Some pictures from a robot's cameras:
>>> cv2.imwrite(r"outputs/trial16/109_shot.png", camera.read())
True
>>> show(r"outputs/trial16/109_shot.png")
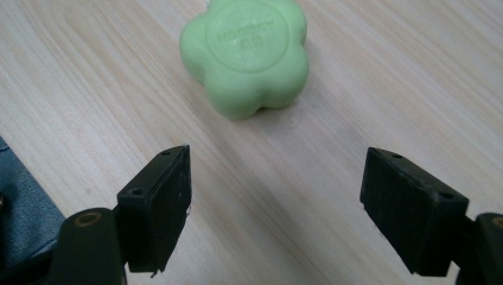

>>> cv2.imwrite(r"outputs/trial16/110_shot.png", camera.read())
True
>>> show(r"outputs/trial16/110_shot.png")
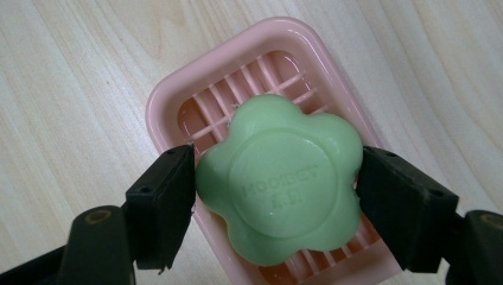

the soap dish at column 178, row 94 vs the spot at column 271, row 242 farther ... the soap dish at column 178, row 94
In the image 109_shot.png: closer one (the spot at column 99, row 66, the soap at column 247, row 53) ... the soap at column 247, row 53
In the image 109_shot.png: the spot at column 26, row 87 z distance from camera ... 5.7 inches
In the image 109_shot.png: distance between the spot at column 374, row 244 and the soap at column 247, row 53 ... 4.6 inches
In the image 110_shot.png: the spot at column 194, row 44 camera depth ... 5.6 inches
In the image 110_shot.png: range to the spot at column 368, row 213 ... 3.5 inches
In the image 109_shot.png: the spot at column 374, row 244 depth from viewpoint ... 5.4 inches
